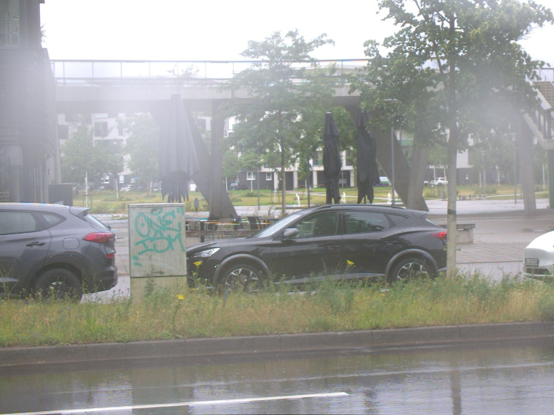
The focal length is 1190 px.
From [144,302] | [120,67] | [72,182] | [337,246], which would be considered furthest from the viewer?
[120,67]

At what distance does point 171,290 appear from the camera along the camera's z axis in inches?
633

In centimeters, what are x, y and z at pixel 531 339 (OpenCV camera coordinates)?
(277, 143, 1295)

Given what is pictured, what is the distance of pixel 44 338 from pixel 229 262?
19.2 feet

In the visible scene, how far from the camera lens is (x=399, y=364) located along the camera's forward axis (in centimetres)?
1286

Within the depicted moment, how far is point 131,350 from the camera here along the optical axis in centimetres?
1203

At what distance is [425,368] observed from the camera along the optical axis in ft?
43.0

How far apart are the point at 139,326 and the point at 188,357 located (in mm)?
1097

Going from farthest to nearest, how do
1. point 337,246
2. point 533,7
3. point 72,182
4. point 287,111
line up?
point 287,111
point 72,182
point 337,246
point 533,7

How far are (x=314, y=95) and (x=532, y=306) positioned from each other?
114 feet

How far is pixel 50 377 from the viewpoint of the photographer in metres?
11.8

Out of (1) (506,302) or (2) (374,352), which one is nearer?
(2) (374,352)

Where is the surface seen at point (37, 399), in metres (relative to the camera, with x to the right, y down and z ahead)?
(-2.45, 1.96, 12.18)

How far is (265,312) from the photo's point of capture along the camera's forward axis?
44.9 ft

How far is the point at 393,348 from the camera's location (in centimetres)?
1260

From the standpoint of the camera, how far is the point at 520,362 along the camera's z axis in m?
13.4

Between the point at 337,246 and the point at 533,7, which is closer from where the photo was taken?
the point at 533,7

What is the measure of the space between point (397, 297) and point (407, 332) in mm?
2105

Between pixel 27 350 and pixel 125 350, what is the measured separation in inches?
38.2

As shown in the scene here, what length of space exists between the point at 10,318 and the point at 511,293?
5.65 meters

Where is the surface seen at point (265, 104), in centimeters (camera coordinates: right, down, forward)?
(-48, -415, 4799)

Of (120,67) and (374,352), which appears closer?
(374,352)

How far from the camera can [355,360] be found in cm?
1245
